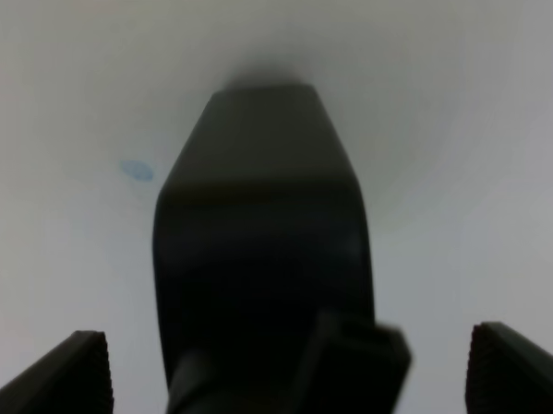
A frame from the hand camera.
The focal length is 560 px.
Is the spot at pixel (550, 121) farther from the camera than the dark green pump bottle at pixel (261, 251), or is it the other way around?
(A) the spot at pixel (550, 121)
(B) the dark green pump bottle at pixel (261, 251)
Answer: (A)
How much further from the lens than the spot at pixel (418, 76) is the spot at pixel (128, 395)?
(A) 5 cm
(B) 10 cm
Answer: (A)
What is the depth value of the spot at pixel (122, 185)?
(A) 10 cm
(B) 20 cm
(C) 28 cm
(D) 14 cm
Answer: (B)
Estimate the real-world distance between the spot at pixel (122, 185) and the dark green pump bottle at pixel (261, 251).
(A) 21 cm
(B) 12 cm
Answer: (B)
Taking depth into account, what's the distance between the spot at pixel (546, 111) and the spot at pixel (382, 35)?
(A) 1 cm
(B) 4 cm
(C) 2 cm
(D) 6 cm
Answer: (D)
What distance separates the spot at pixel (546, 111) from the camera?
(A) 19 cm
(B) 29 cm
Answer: (A)
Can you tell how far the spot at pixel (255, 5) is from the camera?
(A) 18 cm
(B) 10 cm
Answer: (A)
